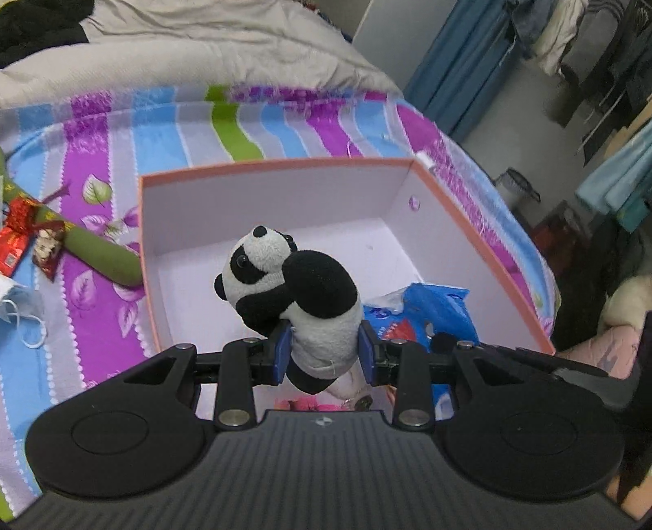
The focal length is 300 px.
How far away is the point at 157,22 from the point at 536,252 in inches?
42.89

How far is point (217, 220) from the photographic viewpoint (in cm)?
31.9

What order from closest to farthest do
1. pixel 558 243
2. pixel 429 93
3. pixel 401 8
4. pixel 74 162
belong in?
1. pixel 74 162
2. pixel 558 243
3. pixel 401 8
4. pixel 429 93

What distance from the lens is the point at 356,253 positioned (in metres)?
0.41

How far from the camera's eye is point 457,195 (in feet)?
1.93

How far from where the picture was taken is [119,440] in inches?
1.72

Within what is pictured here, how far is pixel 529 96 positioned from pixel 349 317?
2.27 metres

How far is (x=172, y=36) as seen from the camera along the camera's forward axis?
0.55 meters

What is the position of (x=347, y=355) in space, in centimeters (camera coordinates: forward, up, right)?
(14.0, -4.8, 1.1)

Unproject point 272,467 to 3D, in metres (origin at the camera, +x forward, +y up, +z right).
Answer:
(0.045, -0.039, -0.010)

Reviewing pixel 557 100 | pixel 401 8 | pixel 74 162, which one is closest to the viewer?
pixel 74 162

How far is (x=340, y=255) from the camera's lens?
40.3cm

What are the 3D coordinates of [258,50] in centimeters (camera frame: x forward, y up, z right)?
(59.6, 48.9, -15.9)

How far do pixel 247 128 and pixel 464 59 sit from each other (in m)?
2.04

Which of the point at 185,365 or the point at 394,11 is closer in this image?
the point at 185,365

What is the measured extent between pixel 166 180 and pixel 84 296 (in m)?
0.16

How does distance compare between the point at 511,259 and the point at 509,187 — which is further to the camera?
the point at 509,187

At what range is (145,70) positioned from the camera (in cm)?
39.5

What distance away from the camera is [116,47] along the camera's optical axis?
0.38 m

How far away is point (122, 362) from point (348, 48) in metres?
1.05

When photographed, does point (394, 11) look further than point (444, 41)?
No

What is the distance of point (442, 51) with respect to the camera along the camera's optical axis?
1796 mm

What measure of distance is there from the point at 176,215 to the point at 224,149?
0.20 meters
